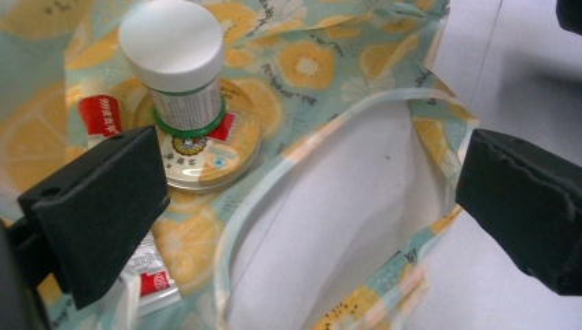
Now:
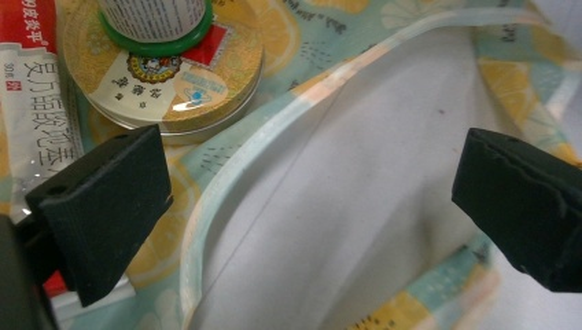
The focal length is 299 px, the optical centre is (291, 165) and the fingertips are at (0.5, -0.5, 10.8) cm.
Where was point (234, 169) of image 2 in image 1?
[245, 209]
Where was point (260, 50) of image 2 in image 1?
[258, 128]
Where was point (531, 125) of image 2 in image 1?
[445, 166]
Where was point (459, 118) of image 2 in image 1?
[400, 162]
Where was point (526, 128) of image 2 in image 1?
[442, 167]
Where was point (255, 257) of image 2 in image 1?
[262, 268]
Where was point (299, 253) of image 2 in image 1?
[292, 264]
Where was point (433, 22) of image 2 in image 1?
[374, 99]
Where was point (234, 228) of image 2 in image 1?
[246, 249]
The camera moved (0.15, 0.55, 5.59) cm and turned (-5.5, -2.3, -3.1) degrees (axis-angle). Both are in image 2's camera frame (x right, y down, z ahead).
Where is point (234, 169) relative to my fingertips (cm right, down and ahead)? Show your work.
In image 1: (245, 209)
Lens distortion: small
With the camera's turn undone = (245, 209) rotated by (5.5, 2.3, 3.1) degrees = (256, 178)
Disparity in x = 256 - 234 = 22 px
Pixels from centre = 256 - 291 = -35 px
Depth = (focal length * move right - pixels from centre * move ahead) / disparity = (299 * 0.15 - (-35) * 5.59) / 22 = (44.85 - (-195.65)) / 22 = 240.5 / 22 = 10.9 cm
Right of the camera = (x - centre x) * depth / focal length = (234 - 291) * 10.9 / 299 = -2.1 cm
Down from the camera = (y - centre y) * depth / focal length = (169 - 165) * 10.9 / 299 = 0.1 cm
From the fingertips = (right, down, depth) - fingertips = (-2.1, 0.1, 10.9) - (0.5, -0.5, 10.8) = (-2.6, 0.6, 0.1) cm
Between the fingers? maybe
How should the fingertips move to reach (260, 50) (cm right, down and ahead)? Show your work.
In image 1: (258, 128)
Lens distortion: small
With the camera's turn undone = (258, 128) rotated by (5.5, 2.3, 3.1) degrees = (273, 97)
Disparity in y = 97 - 50 = 47 px
Pixels from centre = 97 - 165 = -68 px
Depth = (focal length * move down - pixels from centre * move ahead) / disparity = (299 * 0.55 - (-68) * 5.59) / 47 = (164.45 - (-380.12)) / 47 = 544.57 / 47 = 11.6 cm
Right of the camera = (x - centre x) * depth / focal length = (260 - 291) * 11.6 / 299 = -1.2 cm
Down from the camera = (y - centre y) * depth / focal length = (50 - 165) * 11.6 / 299 = -4.5 cm
From the fingertips = (right, down, depth) - fingertips = (-1.2, -4.5, 11.6) - (0.5, -0.5, 10.8) = (-1.7, -4.0, 0.8) cm
Between the fingers? no
